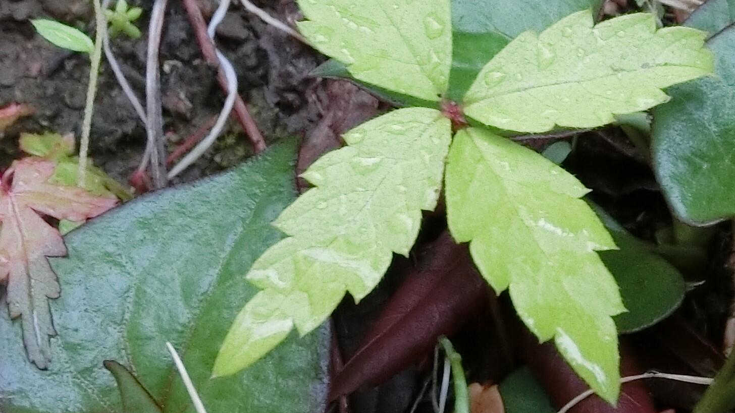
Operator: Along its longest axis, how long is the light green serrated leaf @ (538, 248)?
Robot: About 4.6 cm, I think.
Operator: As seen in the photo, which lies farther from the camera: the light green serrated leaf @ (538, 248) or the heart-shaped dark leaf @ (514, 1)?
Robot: The heart-shaped dark leaf, by depth.
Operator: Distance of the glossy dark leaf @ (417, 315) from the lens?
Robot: It's roughly 23.1 cm from the lens.
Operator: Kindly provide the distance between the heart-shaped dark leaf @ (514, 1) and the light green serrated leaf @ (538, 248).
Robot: About 5.2 cm.
